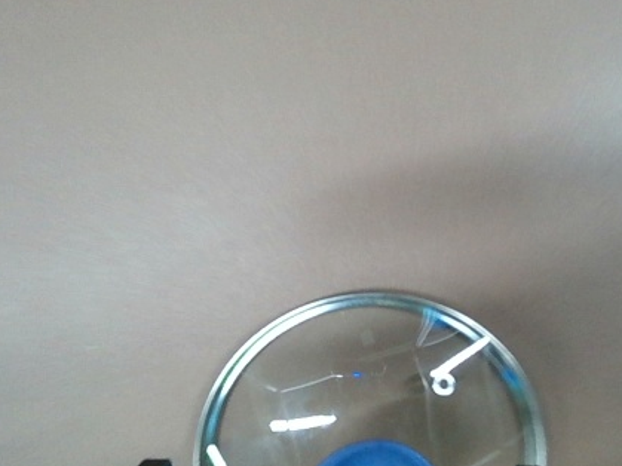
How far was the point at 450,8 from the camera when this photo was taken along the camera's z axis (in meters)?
0.28

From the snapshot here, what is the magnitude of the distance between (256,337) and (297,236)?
0.176 feet

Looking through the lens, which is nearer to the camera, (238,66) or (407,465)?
(407,465)

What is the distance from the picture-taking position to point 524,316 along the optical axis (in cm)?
27.4

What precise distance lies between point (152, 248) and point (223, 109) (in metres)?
0.07

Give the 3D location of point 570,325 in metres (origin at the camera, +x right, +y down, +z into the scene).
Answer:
(0.130, 0.046, 0.273)

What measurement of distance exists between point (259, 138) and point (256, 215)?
0.04 metres

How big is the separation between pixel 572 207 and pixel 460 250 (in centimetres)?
5.9

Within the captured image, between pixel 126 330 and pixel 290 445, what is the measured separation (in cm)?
9.8

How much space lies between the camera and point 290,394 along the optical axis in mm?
283

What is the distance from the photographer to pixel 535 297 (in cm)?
27.4

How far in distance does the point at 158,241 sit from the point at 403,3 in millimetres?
163

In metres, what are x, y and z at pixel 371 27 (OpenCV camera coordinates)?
(0.029, -0.097, 0.280)

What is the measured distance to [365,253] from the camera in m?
0.28

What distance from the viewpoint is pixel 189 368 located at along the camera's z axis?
0.29 m

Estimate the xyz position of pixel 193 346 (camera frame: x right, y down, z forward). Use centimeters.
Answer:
(-5.7, 5.6, 28.7)

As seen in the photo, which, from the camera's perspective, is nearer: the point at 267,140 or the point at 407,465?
the point at 407,465

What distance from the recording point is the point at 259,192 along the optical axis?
0.932ft

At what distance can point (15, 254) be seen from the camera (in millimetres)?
293

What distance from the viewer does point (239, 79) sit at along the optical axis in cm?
28.5
